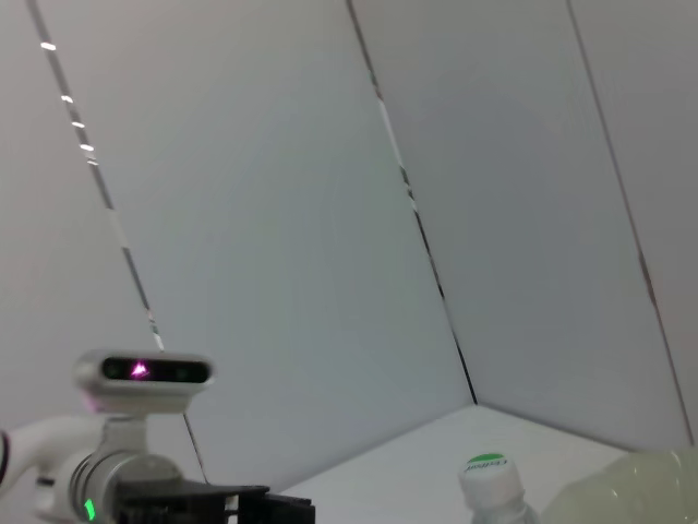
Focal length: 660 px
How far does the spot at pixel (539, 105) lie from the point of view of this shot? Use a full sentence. The camera is separated from the spot at pixel (539, 105) by 68.3 cm.
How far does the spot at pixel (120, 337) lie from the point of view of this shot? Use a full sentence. The camera is separated from the spot at pixel (120, 337) by 84.8 cm.
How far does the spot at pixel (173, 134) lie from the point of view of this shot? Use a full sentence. The camera is separated from the spot at pixel (173, 134) by 86.9 cm.
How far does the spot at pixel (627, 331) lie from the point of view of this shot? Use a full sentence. The camera is separated from the spot at pixel (627, 331) by 67.4 cm.
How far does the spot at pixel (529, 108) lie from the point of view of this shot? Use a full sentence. The camera is separated from the spot at pixel (529, 108) by 69.8 cm.
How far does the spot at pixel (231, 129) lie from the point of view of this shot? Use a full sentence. The camera is separated from the spot at pixel (231, 129) by 89.5 cm.
